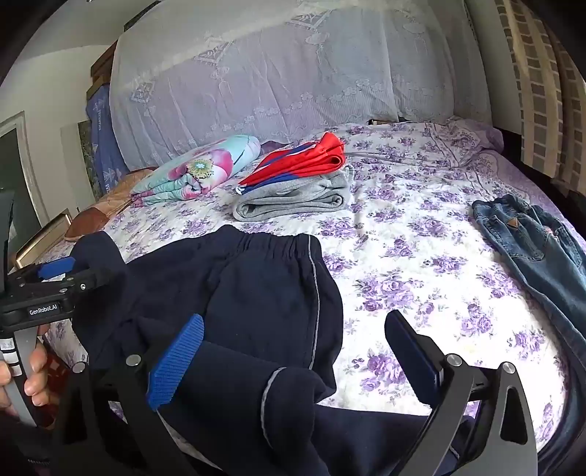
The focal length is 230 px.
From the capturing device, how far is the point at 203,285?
27.0cm

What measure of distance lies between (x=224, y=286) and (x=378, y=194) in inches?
15.03

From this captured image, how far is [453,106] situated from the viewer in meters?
0.571

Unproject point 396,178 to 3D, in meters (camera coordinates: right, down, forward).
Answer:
(0.253, -0.178, 0.500)

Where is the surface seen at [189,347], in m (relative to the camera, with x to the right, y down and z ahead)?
(-0.051, 0.047, 0.095)

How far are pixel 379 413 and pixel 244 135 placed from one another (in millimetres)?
1012

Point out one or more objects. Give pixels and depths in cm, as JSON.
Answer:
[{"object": "pants", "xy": [256, 278], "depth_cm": 26.2}]

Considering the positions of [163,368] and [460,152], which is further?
[460,152]

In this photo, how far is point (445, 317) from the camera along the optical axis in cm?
19.0

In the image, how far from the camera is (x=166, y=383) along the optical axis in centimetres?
6.7

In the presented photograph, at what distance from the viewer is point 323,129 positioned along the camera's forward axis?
0.782 meters

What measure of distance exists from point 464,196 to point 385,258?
0.321m

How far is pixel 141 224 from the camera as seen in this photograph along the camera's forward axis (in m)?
0.566

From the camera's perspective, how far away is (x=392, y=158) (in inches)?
24.60

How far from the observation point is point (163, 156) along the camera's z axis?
101.8cm

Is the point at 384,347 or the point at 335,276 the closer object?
the point at 384,347

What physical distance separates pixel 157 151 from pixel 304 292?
122.0cm

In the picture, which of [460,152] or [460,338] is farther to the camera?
[460,152]
